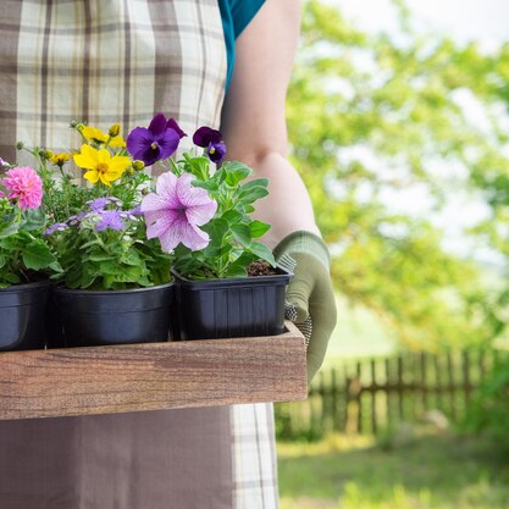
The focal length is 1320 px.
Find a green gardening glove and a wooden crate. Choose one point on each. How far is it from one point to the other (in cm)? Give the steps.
Green gardening glove: at (309, 292), depth ≈ 131.1 cm
Wooden crate: at (100, 377), depth ≈ 116.2 cm
Difference in the image plane ≈ 21.7 cm
Depth difference = 131.1 − 116.2 = 14.9 cm
Distance = √(difference in the image plane² + depth difference²) = √(21.7² + 14.9²) = 26.3 cm
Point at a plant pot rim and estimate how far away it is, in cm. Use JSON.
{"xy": [110, 291], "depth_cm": 116.6}
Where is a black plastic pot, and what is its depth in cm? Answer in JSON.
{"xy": [115, 315], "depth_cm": 117.0}
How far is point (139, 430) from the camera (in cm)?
138.9
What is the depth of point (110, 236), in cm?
119.3
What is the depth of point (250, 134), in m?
1.527
